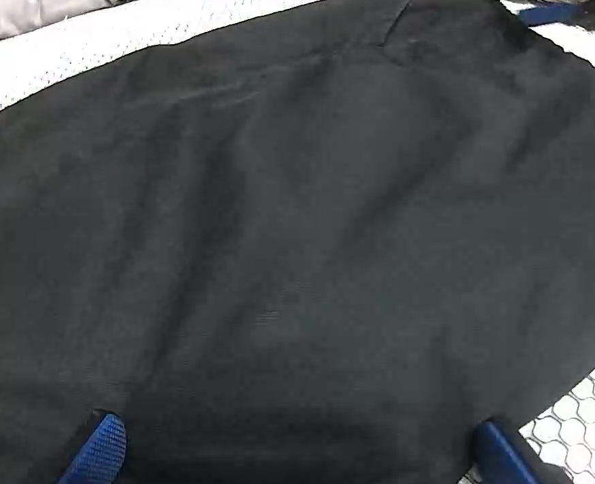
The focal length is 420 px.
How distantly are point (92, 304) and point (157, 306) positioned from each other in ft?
0.085

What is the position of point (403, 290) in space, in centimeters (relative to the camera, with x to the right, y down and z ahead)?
(3.7, 1.6, 14.1)

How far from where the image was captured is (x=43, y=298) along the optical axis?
0.138 meters

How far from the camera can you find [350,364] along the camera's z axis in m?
0.126

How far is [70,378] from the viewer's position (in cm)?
12.2

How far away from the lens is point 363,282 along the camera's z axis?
143 millimetres

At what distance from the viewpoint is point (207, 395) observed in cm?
12.1

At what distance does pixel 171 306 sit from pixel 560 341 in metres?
0.144

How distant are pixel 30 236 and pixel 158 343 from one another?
0.084 meters

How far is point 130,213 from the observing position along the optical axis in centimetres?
16.1

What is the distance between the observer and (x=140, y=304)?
138 millimetres

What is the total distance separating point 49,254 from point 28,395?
5.9 centimetres

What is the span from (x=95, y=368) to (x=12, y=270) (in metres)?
0.065

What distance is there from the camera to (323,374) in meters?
0.124

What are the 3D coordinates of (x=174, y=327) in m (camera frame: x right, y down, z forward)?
(-0.042, 0.028, 0.135)

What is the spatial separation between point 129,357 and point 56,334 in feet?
0.102

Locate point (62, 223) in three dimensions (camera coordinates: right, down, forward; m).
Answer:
(-0.100, -0.011, 0.159)

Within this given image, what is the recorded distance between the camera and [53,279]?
5.64 inches
